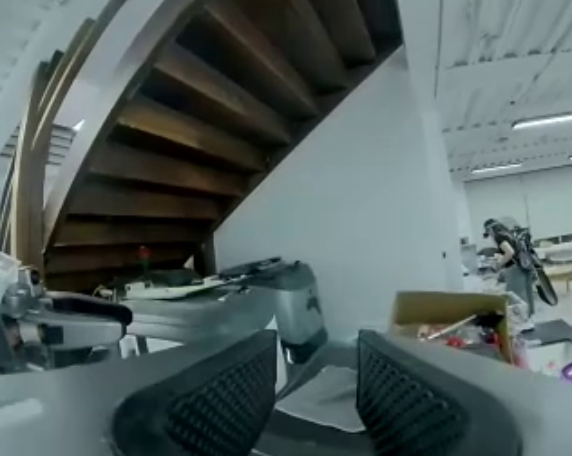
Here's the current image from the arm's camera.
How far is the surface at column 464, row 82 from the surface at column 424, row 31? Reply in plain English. The surface at column 464, row 82 and the surface at column 424, row 31 are 125 cm apart.
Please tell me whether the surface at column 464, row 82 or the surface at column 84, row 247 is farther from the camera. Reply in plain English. As for the surface at column 464, row 82 and the surface at column 84, row 247, the farther away is the surface at column 464, row 82.
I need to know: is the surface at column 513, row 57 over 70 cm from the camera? Yes.
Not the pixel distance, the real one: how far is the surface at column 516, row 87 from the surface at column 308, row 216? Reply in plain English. Straight-line distance, the surface at column 516, row 87 to the surface at column 308, row 216: 272 cm.
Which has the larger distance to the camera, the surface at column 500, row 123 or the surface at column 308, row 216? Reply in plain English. Measured from the camera, the farther of the surface at column 500, row 123 and the surface at column 308, row 216 is the surface at column 500, row 123.
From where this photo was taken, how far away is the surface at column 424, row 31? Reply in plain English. The surface at column 424, row 31 is at a depth of 123 cm.
